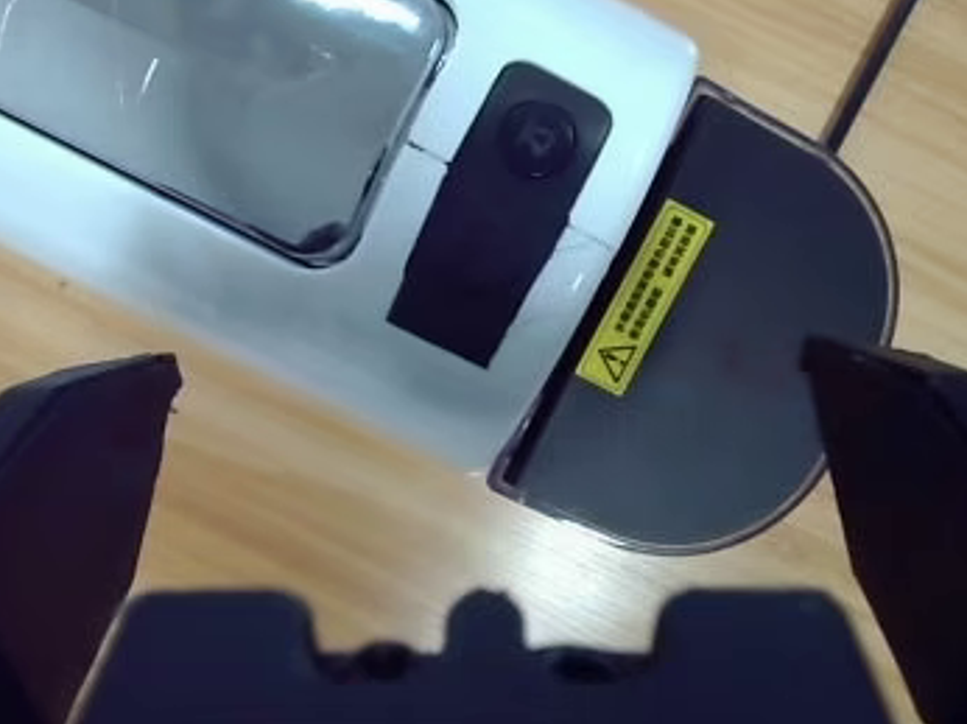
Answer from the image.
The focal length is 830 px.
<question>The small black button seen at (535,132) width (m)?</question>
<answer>0.012 m</answer>
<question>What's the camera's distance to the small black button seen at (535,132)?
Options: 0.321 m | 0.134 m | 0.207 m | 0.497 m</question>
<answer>0.134 m</answer>
